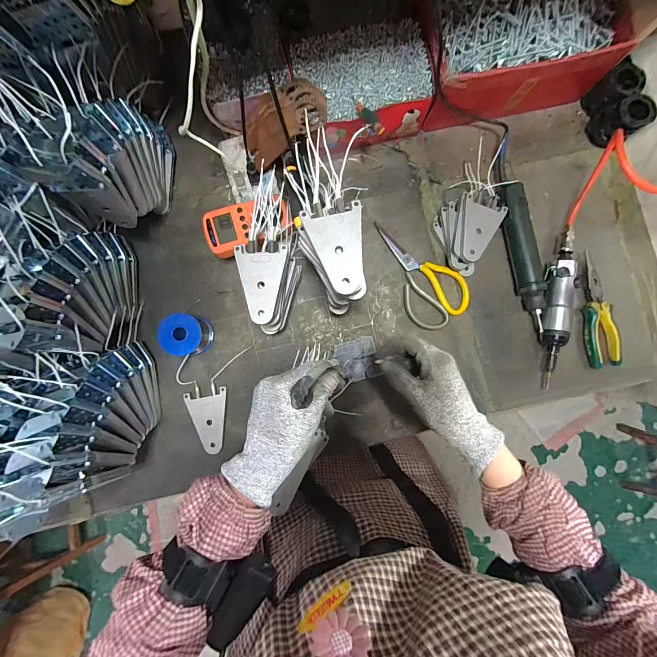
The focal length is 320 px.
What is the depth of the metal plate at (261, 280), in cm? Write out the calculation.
Edge pixels: (261, 251), (261, 326)
Physical size across the view ~ 9.6 cm
Size in the image = 326 - 251 = 75 px
Distance = focal length * physical size / size in the image = 320 * 9.6 / 75 = 41.0 cm
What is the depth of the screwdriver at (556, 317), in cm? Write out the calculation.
Edge pixels: (564, 231), (547, 388)
Physical size across the view ~ 26.6 cm
Size in the image = sqrt((564 - 547)**2 + (388 - 231)**2) = 158 px
Distance = focal length * physical size / size in the image = 320 * 26.6 / 158 = 53.9 cm
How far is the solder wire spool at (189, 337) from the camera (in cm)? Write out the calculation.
Edge pixels: (156, 334), (214, 334)
Physical size across the view ~ 9.2 cm
Size in the image = 214 - 156 = 58 px
Distance = focal length * physical size / size in the image = 320 * 9.2 / 58 = 50.8 cm
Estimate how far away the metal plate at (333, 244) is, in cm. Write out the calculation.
Edge pixels: (331, 214), (354, 300)
Physical size across the view ~ 10.0 cm
Size in the image = sqrt((354 - 331)**2 + (300 - 214)**2) = 89 px
Distance = focal length * physical size / size in the image = 320 * 10.0 / 89 = 36.0 cm
